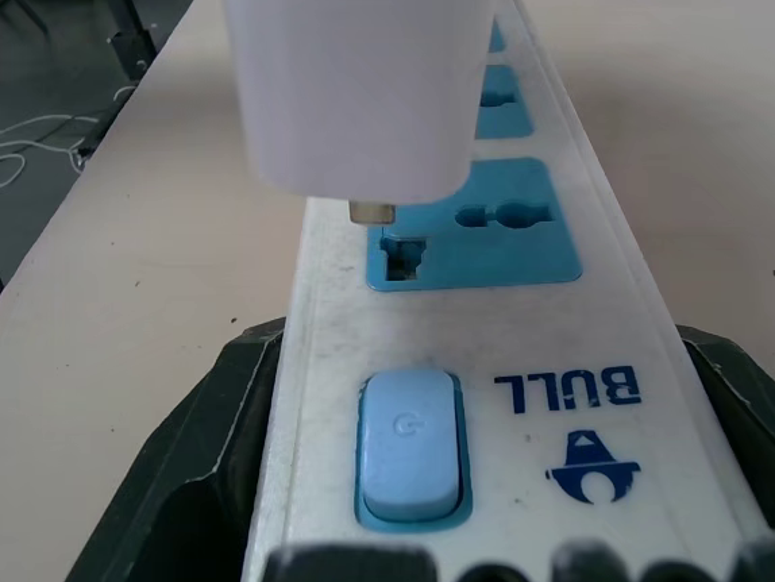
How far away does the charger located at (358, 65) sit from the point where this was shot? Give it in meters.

Roughly 0.05 m

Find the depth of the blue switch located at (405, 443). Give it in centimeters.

Roughly 6 cm

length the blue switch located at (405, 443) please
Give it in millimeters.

Roughly 18 mm

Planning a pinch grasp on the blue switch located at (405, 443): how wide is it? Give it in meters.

Roughly 0.01 m

